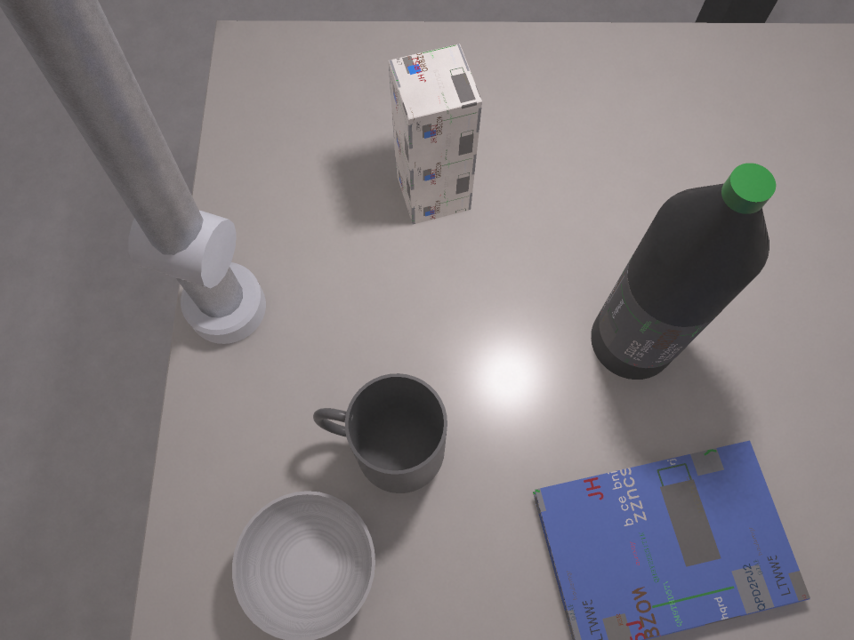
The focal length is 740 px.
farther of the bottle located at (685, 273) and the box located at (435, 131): The box.
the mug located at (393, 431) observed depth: 29.3 inches.
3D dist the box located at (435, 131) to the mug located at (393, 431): 11.6 inches.
